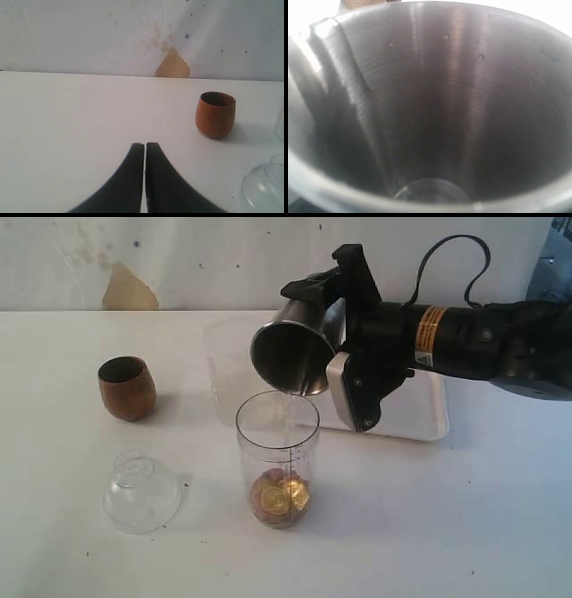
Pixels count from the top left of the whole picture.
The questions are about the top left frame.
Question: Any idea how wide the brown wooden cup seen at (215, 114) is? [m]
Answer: For the brown wooden cup seen at (215, 114), the width is 0.071 meters.

